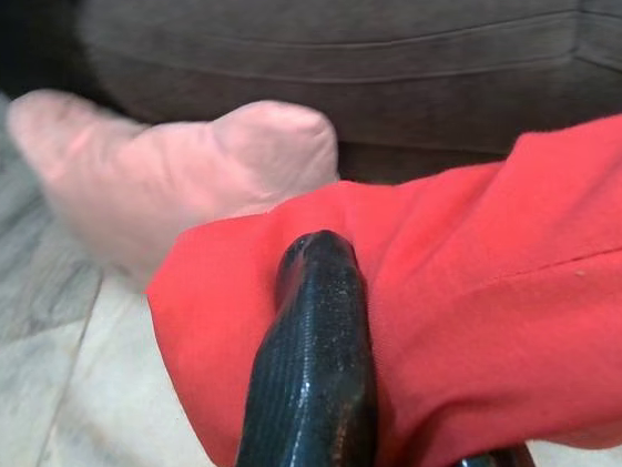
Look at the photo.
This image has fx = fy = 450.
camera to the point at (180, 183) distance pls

49.4 cm

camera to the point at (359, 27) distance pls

40.1 cm

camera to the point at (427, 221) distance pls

8.0 cm

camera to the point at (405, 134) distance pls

50.5 cm

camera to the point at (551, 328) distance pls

5.5 cm

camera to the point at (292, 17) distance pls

40.8 cm

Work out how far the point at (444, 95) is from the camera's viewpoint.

43.9 cm

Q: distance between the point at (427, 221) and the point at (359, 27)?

37.2 cm

